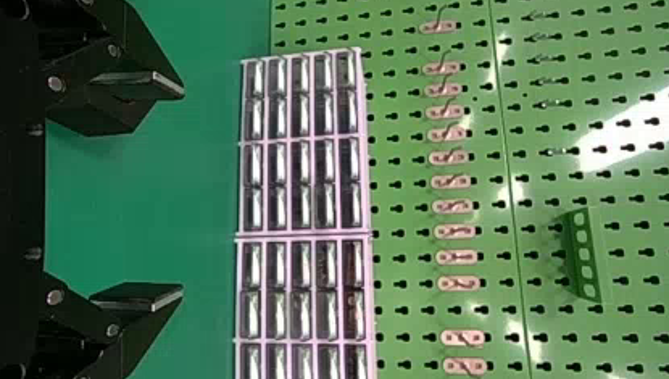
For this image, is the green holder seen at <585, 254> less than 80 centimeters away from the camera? yes
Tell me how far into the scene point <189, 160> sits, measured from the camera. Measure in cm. The z-distance from the camera to point <189, 160> is 47.3 centimeters.
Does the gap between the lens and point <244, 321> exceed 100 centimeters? no
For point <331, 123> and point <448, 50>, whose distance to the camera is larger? When point <331, 123> and point <448, 50> are compared by camera distance, the farther is point <448, 50>.
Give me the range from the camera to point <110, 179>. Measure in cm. The camera is separated from point <110, 179> by 33.4 centimeters.
